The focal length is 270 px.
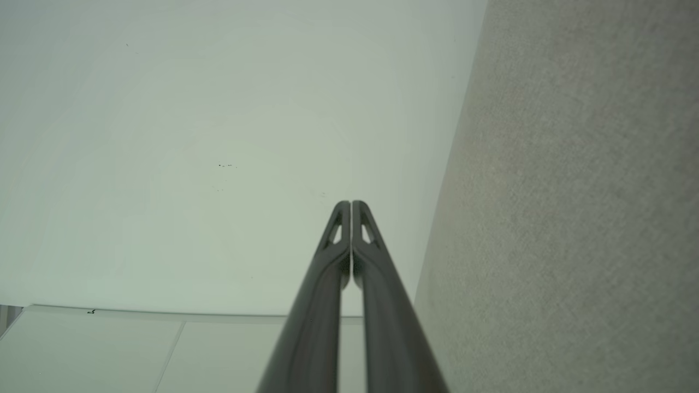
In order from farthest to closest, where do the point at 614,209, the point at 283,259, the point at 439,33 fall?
the point at 283,259 → the point at 439,33 → the point at 614,209

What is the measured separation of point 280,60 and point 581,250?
573 millimetres

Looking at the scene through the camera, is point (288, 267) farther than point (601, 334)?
Yes

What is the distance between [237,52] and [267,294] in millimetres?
708

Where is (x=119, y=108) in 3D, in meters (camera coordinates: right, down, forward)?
(-0.542, -0.201, 0.617)

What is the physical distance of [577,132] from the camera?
0.162 metres

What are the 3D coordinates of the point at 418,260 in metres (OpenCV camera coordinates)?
(0.225, 0.217, 0.867)

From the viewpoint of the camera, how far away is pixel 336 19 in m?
0.504

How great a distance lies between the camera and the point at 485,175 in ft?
0.906

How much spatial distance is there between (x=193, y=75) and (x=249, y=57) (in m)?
0.137

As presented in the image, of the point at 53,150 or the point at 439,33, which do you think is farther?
the point at 53,150

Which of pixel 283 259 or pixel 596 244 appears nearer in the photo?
pixel 596 244

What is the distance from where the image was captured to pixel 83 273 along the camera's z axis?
885 mm

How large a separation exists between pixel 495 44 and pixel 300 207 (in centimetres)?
60.4

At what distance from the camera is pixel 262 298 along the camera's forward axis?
88.6cm

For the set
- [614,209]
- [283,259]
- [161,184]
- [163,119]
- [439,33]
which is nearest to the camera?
[614,209]

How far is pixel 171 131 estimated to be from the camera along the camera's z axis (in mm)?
645

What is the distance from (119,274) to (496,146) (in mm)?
1217

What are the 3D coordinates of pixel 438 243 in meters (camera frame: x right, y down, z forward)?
(0.147, 0.081, 0.439)

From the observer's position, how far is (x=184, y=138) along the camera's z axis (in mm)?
655

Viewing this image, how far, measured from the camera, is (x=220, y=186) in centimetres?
72.7

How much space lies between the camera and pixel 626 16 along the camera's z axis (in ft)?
0.424

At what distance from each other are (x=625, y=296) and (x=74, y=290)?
1376mm
